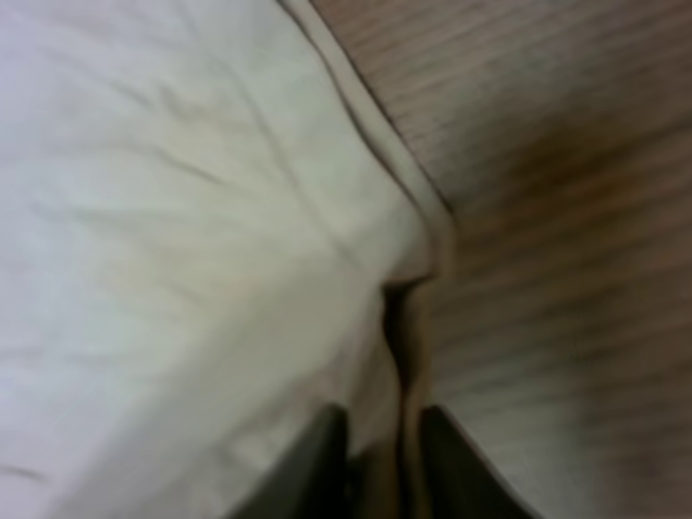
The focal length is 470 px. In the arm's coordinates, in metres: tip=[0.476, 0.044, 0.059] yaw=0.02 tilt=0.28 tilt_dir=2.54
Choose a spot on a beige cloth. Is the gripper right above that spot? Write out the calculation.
Beige cloth: at (175, 224)
Where the gripper would land: (426, 313)
Error right in the picture ≈ -0.095 m
Error up in the picture ≈ 0.025 m
Picture right, in the arm's axes = (cos(yaw), sin(yaw)) = (cos(0.02), sin(0.02)) = (1.000, 0.020)
Picture up, in the arm's axes = (-sin(yaw), cos(yaw)) = (-0.020, 1.000)
Move = error right * picture right + error up * picture up = -0.095 * (1.000, 0.020) + 0.025 * (-0.020, 1.000) = (-0.096, 0.023) m
Goal = tip + move = (0.476, 0.044) + (-0.096, 0.023) = (0.380, 0.067) m
Distance to move = sqrt((-0.096)^2 + 0.023^2) = 0.099 m
Lined up (within 0.02 m)? 0.099 >= 0.02, so no
